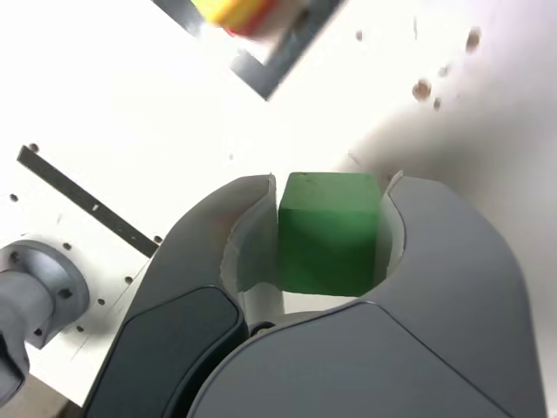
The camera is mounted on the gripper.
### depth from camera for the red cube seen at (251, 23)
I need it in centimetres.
21.7

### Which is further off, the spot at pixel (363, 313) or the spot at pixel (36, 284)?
spot at pixel (36, 284)

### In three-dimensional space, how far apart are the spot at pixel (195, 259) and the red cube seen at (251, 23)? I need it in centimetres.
18.8

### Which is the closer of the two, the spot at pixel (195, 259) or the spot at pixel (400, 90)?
spot at pixel (195, 259)

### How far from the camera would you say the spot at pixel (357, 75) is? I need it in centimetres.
23.3

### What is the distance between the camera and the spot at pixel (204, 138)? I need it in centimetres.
27.0

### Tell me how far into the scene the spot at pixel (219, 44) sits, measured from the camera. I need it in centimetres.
24.0

